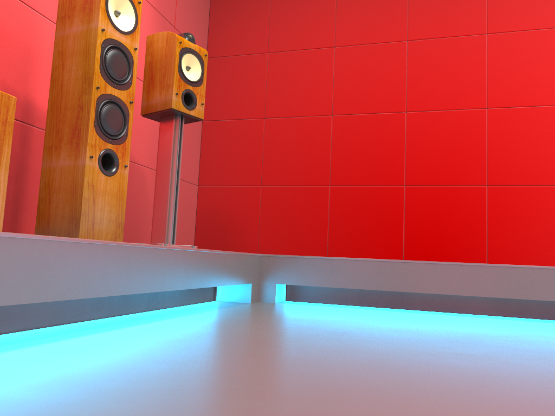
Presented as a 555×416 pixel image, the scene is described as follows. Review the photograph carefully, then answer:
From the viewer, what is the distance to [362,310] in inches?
91.8

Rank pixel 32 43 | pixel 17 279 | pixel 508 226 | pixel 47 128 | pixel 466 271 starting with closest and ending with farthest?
pixel 17 279
pixel 47 128
pixel 32 43
pixel 466 271
pixel 508 226

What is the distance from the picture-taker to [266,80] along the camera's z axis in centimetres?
355

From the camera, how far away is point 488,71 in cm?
309

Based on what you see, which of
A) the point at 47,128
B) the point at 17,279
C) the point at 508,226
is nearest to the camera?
the point at 17,279

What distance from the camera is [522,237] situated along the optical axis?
292 cm

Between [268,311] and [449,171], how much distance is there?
5.49 feet

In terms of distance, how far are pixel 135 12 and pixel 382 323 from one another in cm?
154

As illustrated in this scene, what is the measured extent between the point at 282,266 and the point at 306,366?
1497 mm

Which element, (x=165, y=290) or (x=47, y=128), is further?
(x=47, y=128)

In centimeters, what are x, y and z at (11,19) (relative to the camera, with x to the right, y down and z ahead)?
(-109, -77, 197)

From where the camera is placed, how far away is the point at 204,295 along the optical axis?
2.38m

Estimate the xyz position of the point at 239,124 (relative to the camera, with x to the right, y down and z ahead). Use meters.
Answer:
(-0.28, -0.62, 3.56)

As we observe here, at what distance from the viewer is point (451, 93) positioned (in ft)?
10.3

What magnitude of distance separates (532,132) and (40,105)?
9.06 ft

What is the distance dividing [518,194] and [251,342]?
2326mm

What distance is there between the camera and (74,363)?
95 centimetres

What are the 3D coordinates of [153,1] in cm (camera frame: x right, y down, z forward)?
(-77, -128, 298)

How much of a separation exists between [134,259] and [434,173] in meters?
2.24

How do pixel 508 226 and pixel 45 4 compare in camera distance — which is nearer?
pixel 45 4

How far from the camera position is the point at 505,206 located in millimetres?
2969

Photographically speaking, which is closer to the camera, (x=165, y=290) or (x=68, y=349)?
(x=68, y=349)

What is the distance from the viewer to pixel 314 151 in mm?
3369
